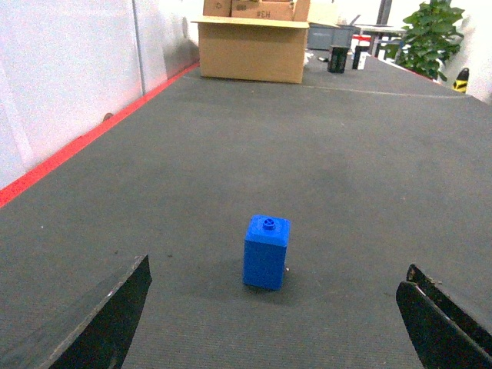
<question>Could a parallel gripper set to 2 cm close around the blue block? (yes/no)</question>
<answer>No</answer>
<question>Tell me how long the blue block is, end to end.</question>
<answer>around 8.7 cm</answer>
